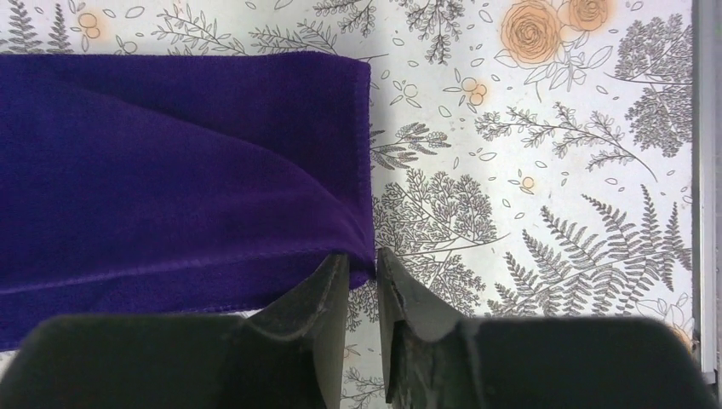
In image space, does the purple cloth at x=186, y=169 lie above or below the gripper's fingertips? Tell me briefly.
In the picture, the purple cloth at x=186, y=169 is above the gripper's fingertips.
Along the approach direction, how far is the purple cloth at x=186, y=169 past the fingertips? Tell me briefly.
I'd say 57 millimetres.
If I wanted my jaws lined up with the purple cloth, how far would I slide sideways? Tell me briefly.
Close to 93 millimetres left.
